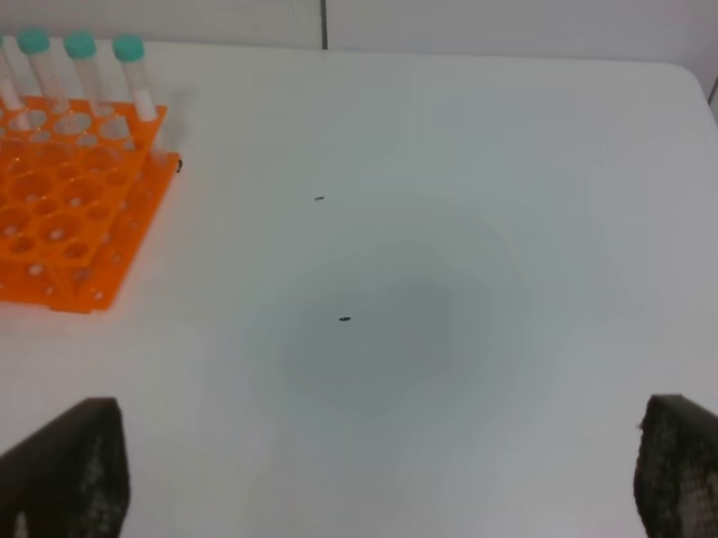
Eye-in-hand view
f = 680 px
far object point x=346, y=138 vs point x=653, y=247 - point x=346, y=138
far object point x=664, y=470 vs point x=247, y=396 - point x=247, y=396
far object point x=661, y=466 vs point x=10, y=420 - point x=10, y=420
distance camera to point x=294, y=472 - 402 mm
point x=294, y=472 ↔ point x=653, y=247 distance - 320 mm
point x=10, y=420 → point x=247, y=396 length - 143 mm
